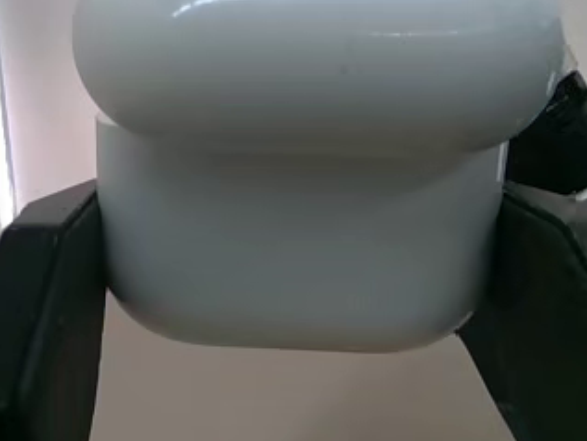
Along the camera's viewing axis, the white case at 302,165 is 84 millimeters out.
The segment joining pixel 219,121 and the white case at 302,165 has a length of 13 millimeters.
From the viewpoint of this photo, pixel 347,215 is 87 millimeters away.
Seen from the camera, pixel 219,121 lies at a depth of 75 millimeters.
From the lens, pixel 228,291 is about 90 millimeters away.
